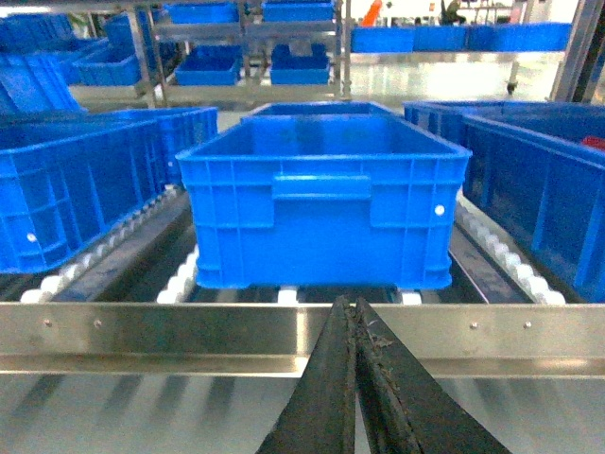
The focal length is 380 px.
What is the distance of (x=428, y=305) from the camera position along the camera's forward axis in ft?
1.278

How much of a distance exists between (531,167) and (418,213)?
0.259 metres

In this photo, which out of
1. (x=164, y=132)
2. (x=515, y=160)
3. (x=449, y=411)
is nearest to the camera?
(x=449, y=411)

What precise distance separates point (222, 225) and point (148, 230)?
264 mm

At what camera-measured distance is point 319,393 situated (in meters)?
0.066

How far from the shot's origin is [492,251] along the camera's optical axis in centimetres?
58.8

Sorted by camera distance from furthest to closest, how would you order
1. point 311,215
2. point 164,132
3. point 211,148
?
point 164,132 → point 211,148 → point 311,215

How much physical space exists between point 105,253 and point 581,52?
1.272 metres

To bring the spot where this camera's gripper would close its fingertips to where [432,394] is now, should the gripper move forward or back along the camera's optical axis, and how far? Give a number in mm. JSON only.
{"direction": "back", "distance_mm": 35}

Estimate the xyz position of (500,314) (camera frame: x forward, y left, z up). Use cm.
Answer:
(39.0, -20.8, -8.0)

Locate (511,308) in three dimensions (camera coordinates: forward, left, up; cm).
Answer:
(38.8, -21.9, -7.4)

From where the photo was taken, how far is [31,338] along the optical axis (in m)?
0.428

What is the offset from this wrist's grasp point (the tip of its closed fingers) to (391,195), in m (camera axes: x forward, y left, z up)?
(0.300, -0.086, 0.069)

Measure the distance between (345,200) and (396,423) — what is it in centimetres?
35.4

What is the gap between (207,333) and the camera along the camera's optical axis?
1.342ft

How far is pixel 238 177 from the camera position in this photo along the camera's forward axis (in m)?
0.401

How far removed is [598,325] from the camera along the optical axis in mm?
393

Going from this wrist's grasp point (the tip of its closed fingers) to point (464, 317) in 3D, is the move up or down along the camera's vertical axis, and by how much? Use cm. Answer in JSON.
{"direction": "down", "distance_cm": 6.1}

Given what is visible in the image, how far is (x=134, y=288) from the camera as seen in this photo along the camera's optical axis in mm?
548

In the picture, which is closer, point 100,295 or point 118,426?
point 100,295

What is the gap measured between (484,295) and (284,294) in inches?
9.01

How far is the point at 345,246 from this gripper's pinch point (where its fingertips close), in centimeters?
33.3

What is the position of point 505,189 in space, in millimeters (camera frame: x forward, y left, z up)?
(636, -348, 84)

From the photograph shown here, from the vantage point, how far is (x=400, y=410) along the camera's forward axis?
0.206 feet

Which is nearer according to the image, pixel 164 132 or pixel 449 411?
pixel 449 411

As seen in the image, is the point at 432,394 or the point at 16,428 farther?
the point at 16,428

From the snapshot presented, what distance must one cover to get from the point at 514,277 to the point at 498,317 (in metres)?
0.153
